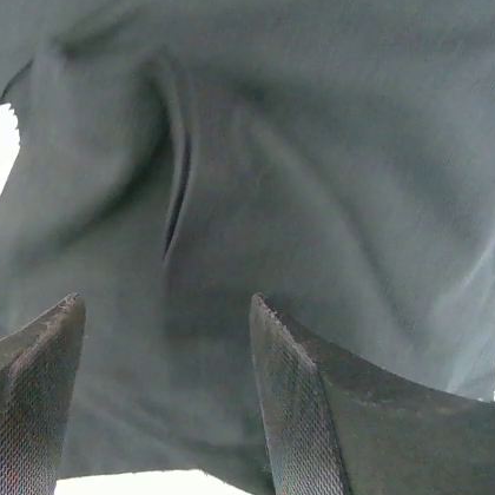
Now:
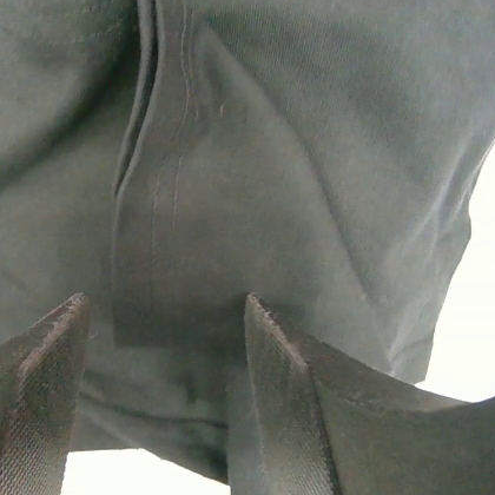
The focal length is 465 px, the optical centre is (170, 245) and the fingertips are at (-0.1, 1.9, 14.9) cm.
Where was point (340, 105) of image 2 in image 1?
[377, 167]
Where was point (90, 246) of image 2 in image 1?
[146, 295]
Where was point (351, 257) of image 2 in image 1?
[398, 310]
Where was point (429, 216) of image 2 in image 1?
[481, 262]
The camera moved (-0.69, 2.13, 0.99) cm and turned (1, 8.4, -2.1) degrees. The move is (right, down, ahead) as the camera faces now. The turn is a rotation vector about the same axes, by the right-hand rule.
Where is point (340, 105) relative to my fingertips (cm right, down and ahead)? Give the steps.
In image 1: (377, 167)
Lens distortion: small
With the camera's turn undone = (377, 167) rotated by (-1, -8.4, 2.1) degrees = (302, 185)
Parallax in y = 185 - 105 = 80 px
Pixels from centre = 185 - 245 = -60 px
Depth = (focal length × move down - pixels from centre × move ahead) / parallax = (465 × 2.13 - (-60) × 0.99) / 80 = (990.45 - (-59.4)) / 80 = 1049.85 / 80 = 13.1 cm
Right of the camera = (x - centre x) × depth / focal length = (340 - 170) × 13.1 / 465 = 4.8 cm
Down from the camera = (y - centre y) × depth / focal length = (105 - 245) × 13.1 / 465 = -3.9 cm
From the fingertips = (right, down, depth) - fingertips = (4.8, -3.9, 13.1) - (-0.1, 1.9, 14.9) = (4.9, -5.8, -1.8) cm
Is that point where the fingertips would close? no
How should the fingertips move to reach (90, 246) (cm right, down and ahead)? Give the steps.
In image 1: (146, 295)
Lens distortion: small
With the camera's turn undone = (146, 295) rotated by (-1, -8.4, 2.1) degrees = (74, 302)
Parallax in y = 302 - 246 = 56 px
Pixels from centre = 302 - 245 = 57 px
Depth = (focal length × move down - pixels from centre × move ahead) / parallax = (465 × 2.13 - 57 × 0.99) / 56 = (990.45 - 56.43) / 56 = 934.02 / 56 = 16.7 cm
Right of the camera = (x - centre x) × depth / focal length = (90 - 170) × 16.7 / 465 = -2.9 cm
Down from the camera = (y - centre y) × depth / focal length = (246 - 245) × 16.7 / 465 = 0.0 cm
From the fingertips = (right, down, depth) - fingertips = (-2.9, 0.0, 16.7) - (-0.1, 1.9, 14.9) = (-2.8, -1.9, 1.8) cm
Is that point where the fingertips would close? no
